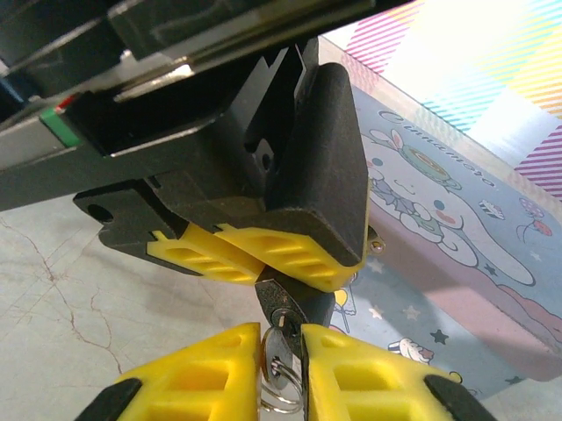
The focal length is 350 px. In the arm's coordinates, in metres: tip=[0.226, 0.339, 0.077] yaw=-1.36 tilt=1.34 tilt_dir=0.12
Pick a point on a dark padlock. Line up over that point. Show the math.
Dark padlock: at (297, 294)
Going straight down, the gripper lands at: (282, 341)
Gap right in the image ~ 0.004 m
Gap up in the image ~ 0.015 m
Image right, in the arm's axes = (cos(yaw), sin(yaw)) = (cos(-1.36), sin(-1.36)) = (0.209, -0.978)
Image up, in the arm's axes = (-sin(yaw), cos(yaw)) = (0.978, 0.209)
Move = gap right * image right + gap up * image up = 0.004 * (0.209, -0.978) + 0.015 * (0.978, 0.209) = (0.016, -0.001) m
Target = tip + move = (0.226, 0.339) + (0.016, -0.001) = (0.242, 0.338) m
Length of the move = sqrt(0.016**2 + (-0.001)**2) = 0.016 m
Lined up before the move (within 0.02 m)? 0.016 < 0.02, so yes
